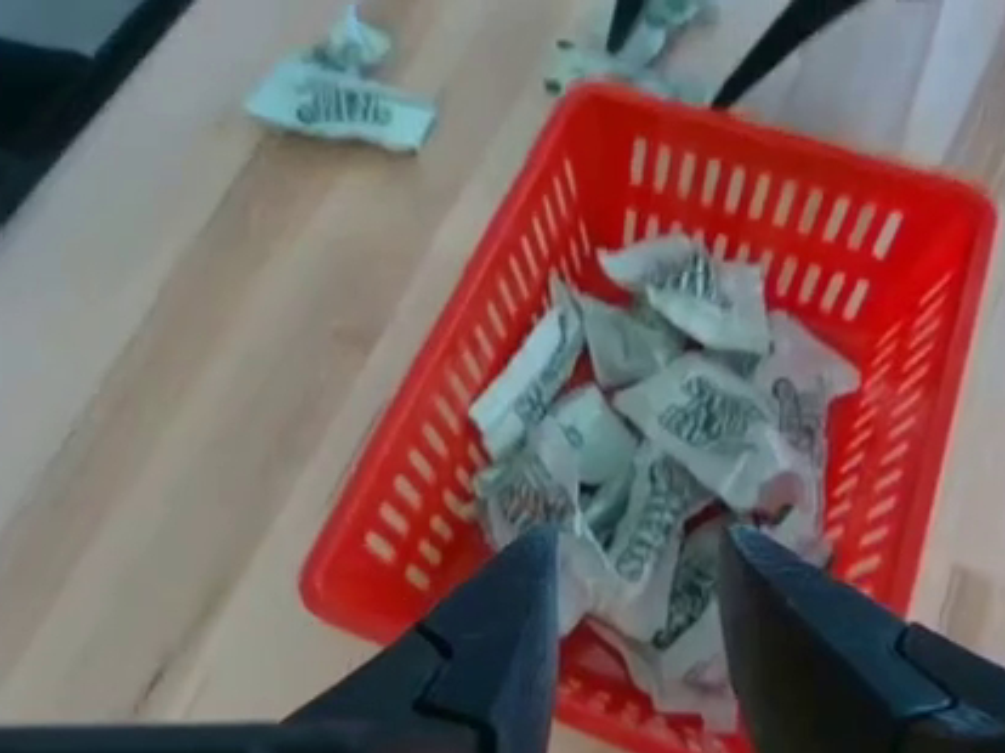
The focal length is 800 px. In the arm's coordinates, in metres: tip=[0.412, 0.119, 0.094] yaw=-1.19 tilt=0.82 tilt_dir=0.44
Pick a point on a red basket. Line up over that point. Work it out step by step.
Red basket: at (867, 231)
Spot straight below the gripper: (651, 675)
Error right in the picture ~ 0.062 m
Error up in the picture ~ 0.111 m
Picture right, in the arm's axes = (cos(yaw), sin(yaw)) = (cos(-1.19), sin(-1.19)) = (0.372, -0.928)
Picture up, in the arm's axes = (-sin(yaw), cos(yaw)) = (0.928, 0.372)
Move = error right * picture right + error up * picture up = 0.062 * (0.372, -0.928) + 0.111 * (0.928, 0.372) = (0.126, -0.016) m
Target = tip + move = (0.412, 0.119) + (0.126, -0.016) = (0.538, 0.103) m
Length of the move = sqrt(0.126**2 + (-0.016)**2) = 0.127 m
Lined up already (within 0.02 m)? 0.127 >= 0.02, so no
